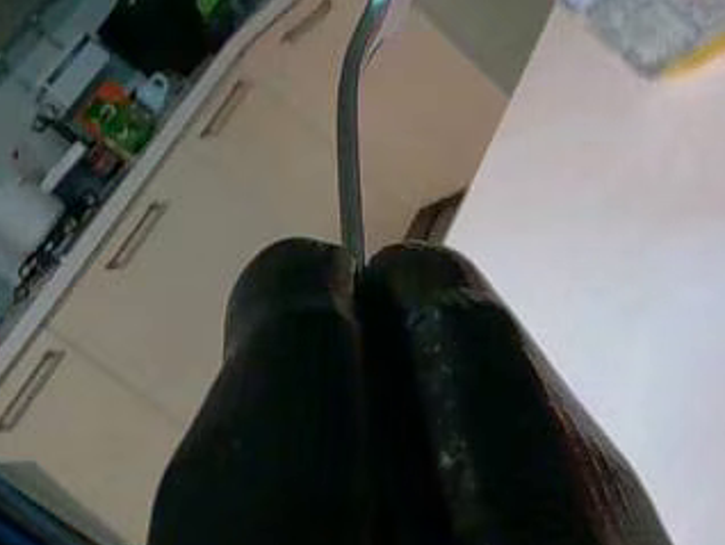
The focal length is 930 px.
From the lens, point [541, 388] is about 2.8 inches away.
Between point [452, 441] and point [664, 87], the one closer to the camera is point [452, 441].
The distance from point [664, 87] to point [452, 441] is 14.5 inches.
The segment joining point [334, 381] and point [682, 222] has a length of 11.4 inches.
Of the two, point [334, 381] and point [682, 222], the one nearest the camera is point [334, 381].
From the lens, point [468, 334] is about 2.9 inches away.
